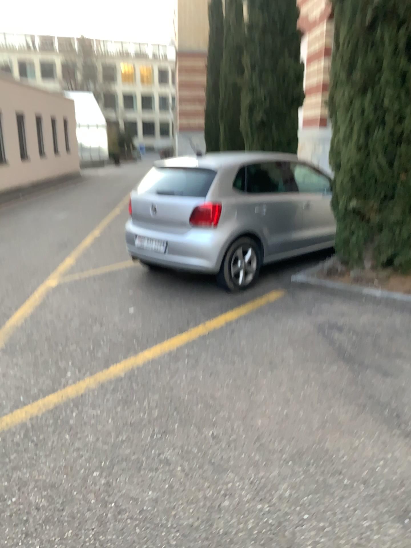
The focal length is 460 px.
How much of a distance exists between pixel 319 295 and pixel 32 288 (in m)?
2.91

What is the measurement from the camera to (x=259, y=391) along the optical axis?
2912mm

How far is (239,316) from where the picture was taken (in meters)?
3.95

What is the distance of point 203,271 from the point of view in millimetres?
4613

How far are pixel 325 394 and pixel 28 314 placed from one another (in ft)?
9.25

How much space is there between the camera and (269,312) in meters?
4.05

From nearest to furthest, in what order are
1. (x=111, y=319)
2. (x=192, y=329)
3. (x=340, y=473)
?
(x=340, y=473)
(x=192, y=329)
(x=111, y=319)

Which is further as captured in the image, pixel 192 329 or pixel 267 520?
pixel 192 329

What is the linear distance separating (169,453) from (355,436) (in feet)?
3.29

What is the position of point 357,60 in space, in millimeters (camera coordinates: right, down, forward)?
(1456, -1982, 4359)

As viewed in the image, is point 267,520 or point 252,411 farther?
point 252,411

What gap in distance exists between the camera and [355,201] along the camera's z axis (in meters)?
4.78

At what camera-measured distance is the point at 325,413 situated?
2.67m

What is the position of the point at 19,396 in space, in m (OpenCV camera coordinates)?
(-1.21, 0.83, 2.98)

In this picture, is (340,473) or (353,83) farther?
(353,83)

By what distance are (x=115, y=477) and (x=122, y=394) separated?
2.50 ft

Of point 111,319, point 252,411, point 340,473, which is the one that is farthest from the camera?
point 111,319

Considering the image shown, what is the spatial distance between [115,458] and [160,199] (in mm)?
3022

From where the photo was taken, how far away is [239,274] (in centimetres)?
471

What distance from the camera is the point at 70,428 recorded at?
258 cm

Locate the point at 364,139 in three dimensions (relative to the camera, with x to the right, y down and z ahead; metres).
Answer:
(1.57, -1.27, 4.50)

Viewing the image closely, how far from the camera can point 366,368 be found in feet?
10.5

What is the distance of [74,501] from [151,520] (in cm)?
40
